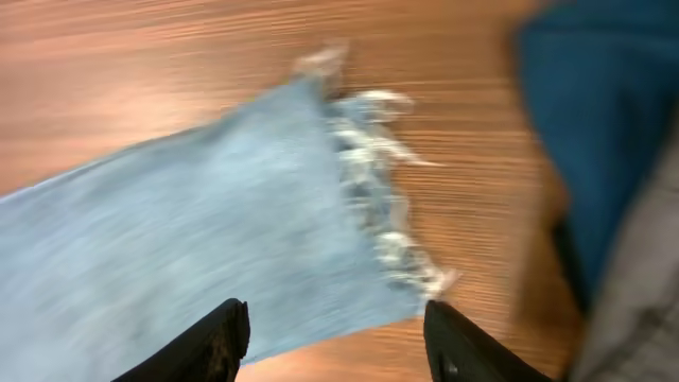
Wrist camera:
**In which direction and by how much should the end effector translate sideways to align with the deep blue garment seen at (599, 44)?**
Right: 4.6 inches

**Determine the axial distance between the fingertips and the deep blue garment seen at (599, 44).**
~3.7 inches

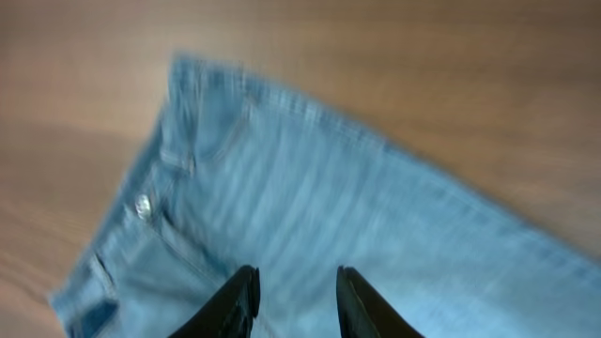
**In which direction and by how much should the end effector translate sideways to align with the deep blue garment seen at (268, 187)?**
Left: 1.3 inches

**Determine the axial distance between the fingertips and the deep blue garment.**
~8.5 inches

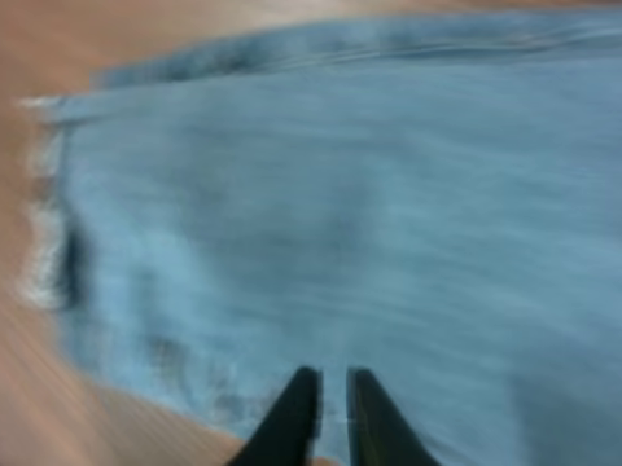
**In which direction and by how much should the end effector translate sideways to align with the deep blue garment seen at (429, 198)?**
Right: 1.8 inches

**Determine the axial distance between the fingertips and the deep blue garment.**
~4.9 inches

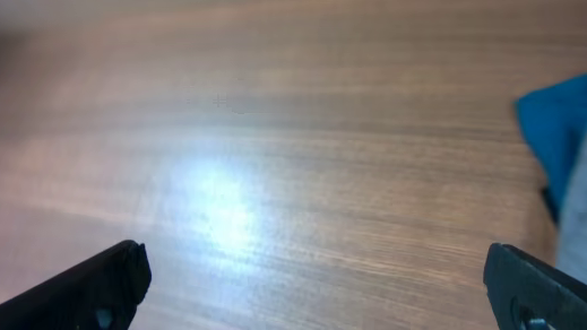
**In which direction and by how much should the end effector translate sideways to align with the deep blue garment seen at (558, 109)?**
Right: 9.3 inches

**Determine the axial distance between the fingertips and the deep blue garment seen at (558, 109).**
~10.4 inches

